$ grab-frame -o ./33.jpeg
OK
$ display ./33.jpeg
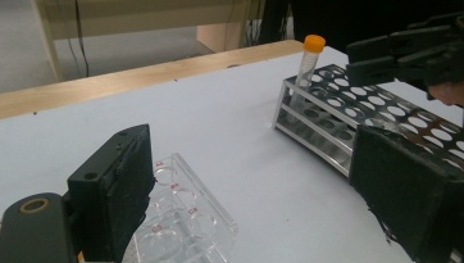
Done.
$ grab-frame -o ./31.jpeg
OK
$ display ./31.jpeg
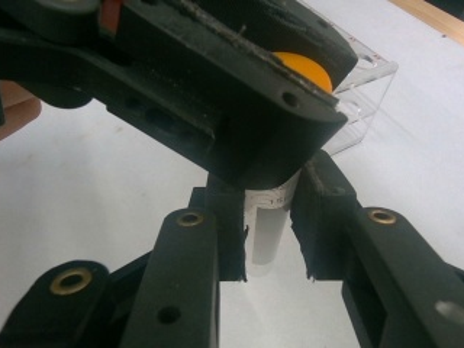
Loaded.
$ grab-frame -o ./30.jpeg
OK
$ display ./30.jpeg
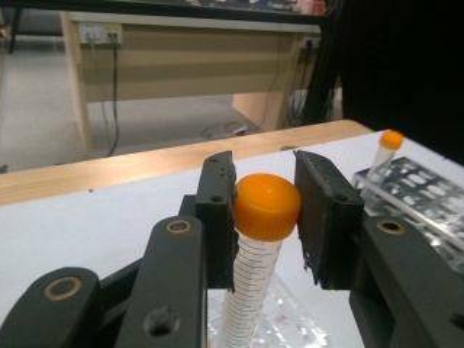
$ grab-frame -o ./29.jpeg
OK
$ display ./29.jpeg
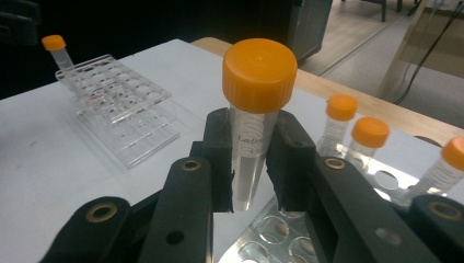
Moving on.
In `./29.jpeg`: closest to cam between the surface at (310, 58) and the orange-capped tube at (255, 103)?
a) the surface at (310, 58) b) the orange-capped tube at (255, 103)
b)
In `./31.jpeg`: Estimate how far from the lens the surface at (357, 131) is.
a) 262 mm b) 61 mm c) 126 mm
a)
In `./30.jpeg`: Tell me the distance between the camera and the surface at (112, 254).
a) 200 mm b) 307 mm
b)
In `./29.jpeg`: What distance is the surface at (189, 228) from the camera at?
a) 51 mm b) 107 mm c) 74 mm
a)
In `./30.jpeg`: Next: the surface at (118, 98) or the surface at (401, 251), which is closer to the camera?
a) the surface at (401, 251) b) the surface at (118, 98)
a)
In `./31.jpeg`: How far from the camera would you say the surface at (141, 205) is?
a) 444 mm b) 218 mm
b)
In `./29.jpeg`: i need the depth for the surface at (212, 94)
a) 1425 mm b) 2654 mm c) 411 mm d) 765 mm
c)
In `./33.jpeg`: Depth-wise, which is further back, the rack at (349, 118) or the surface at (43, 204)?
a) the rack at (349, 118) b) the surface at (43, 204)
a)
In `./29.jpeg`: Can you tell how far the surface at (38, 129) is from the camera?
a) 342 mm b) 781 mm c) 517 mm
a)
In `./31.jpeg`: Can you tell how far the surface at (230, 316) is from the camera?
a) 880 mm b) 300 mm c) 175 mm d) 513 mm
c)
